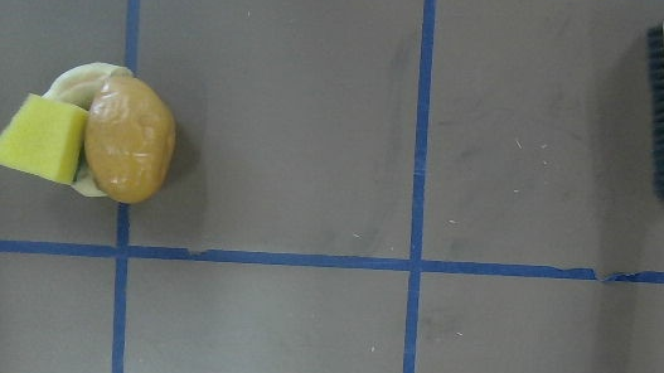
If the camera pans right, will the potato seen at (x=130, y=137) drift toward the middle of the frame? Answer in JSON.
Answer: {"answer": "no"}
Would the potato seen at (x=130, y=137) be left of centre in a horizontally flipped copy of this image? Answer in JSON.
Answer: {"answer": "no"}
